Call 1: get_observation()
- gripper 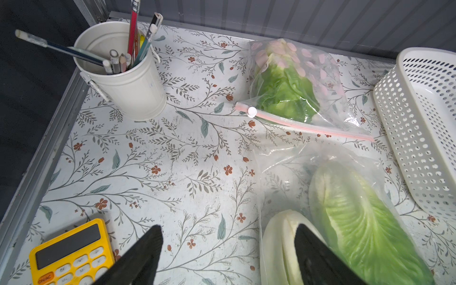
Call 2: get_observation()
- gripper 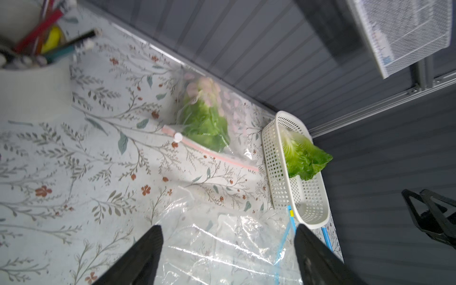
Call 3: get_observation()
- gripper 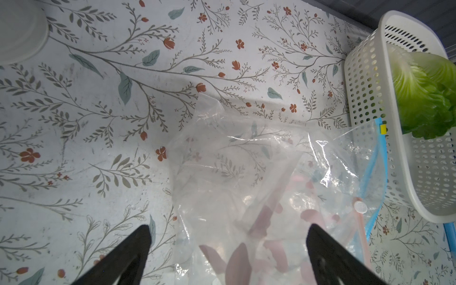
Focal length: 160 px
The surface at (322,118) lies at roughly 316 mm from the camera.
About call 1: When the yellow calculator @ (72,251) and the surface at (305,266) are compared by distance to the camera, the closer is the surface at (305,266).
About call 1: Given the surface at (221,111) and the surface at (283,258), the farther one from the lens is the surface at (221,111).
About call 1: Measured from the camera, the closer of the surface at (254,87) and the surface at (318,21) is the surface at (254,87).
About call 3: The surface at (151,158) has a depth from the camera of 204 mm.
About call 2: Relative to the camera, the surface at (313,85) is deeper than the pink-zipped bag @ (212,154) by 258 mm.
